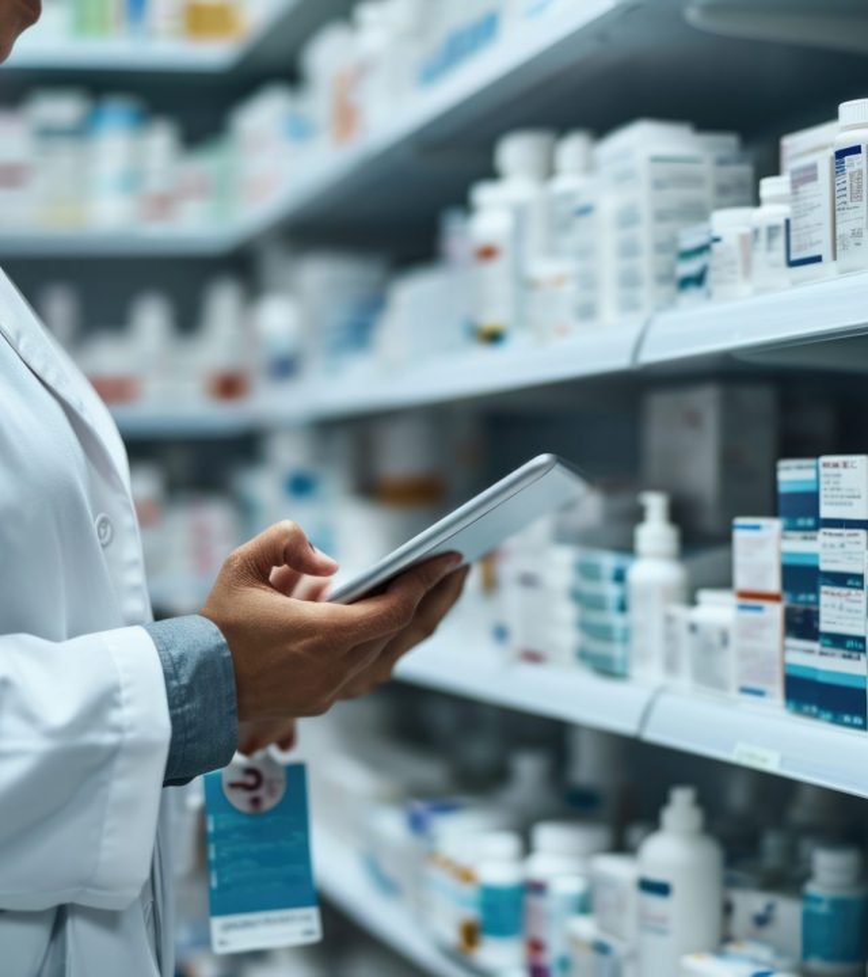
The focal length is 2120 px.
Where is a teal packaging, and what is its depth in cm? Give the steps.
Location: (259, 856)
Opposite edges: (254, 757), (265, 949)
Size in pixels = √((265 − 254)² + (949 − 757)²) = 192 px
Actual size ≈ 15.1 cm
Depth = focal length × actual size / size in pixels = 2120 × 15.1 / 192 = 166.7 cm
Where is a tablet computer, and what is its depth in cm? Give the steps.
Location: (479, 523)
Opposite edges: (330, 599), (577, 471)
Size in pixels = √((577 − 330)² + (599 − 471)²) = 278 px
Actual size ≈ 19.2 cm
Depth = focal length × actual size / size in pixels = 2120 × 19.2 / 278 = 146.4 cm
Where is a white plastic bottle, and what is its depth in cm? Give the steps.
Location: (654, 586)
Opposite edges: (646, 680), (661, 493)
Size in pixels = √((661 − 646)² + (680 − 493)²) = 188 px
Actual size ≈ 15.4 cm
Depth = focal length × actual size / size in pixels = 2120 × 15.4 / 188 = 173.7 cm
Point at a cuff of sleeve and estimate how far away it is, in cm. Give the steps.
Location: (197, 696)
Opposite edges: (190, 616), (204, 772)
Size in pixels = √((204 − 190)² + (772 − 616)²) = 157 px
Actual size ≈ 10.4 cm
Depth = focal length × actual size / size in pixels = 2120 × 10.4 / 157 = 140.4 cm
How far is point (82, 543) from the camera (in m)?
1.464
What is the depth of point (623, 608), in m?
1.778
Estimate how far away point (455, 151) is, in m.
2.244
